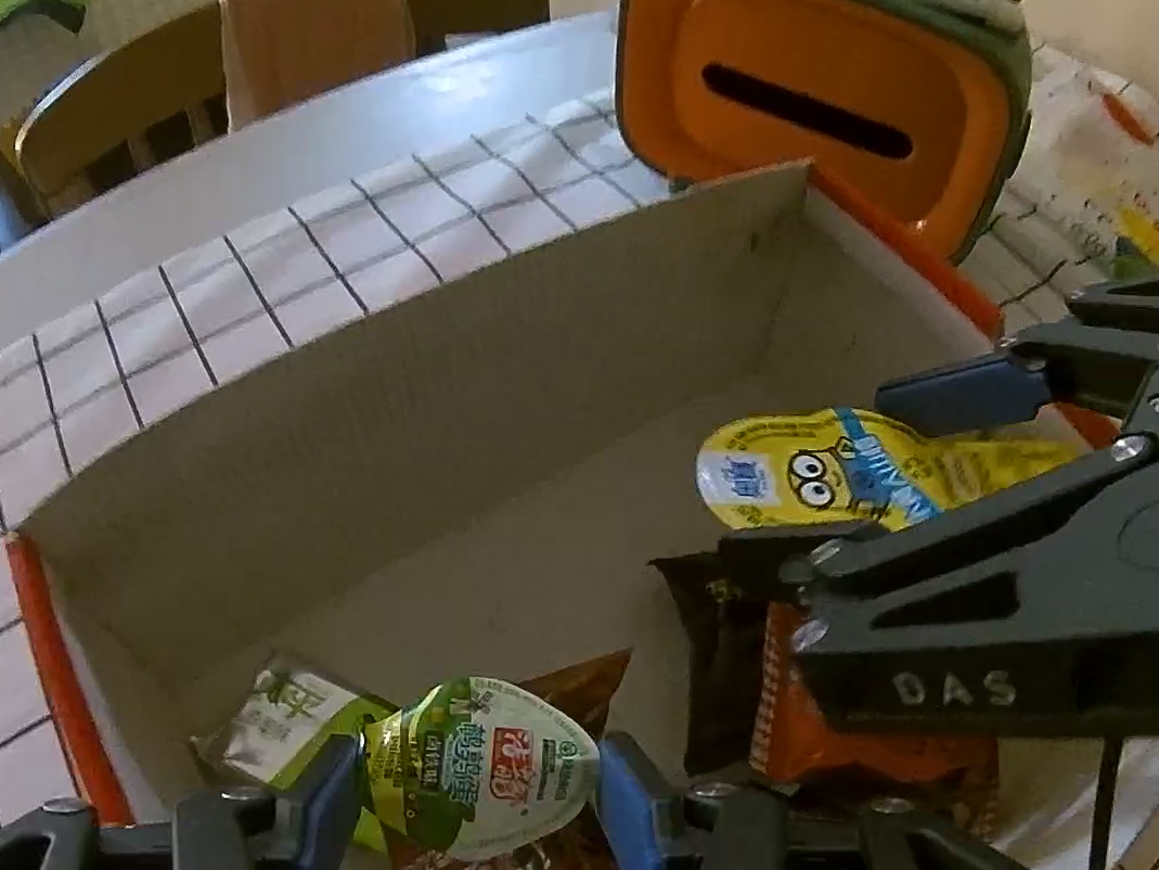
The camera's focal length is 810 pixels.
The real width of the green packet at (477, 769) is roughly 4.1 cm.
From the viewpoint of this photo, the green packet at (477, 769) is 14.7 cm away.
